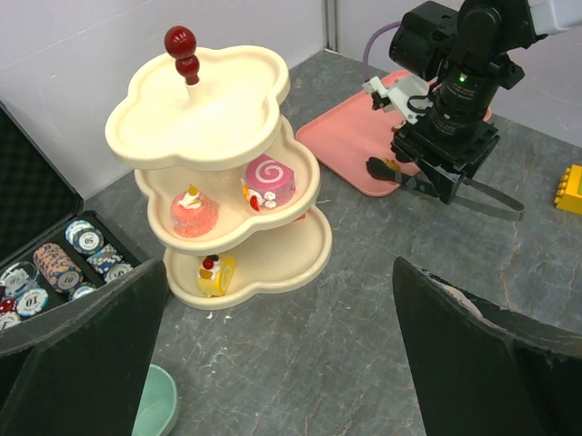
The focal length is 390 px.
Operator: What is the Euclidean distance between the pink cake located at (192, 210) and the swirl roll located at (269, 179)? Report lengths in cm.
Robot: 9.4
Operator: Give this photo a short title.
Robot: Toy Cakes on a Tiered Stand
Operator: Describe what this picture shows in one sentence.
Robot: A tiered cream-colored stand holding toy cakes sits on a gray tabletop, with a black robotic gripper over a pink tray behind it and another gripper's dark fingers in the foreground.
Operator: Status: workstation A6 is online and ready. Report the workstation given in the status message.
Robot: The workstation is A6.
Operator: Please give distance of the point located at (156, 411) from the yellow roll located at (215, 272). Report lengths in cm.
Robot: 17.4
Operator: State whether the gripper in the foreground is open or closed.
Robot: The gripper is open.
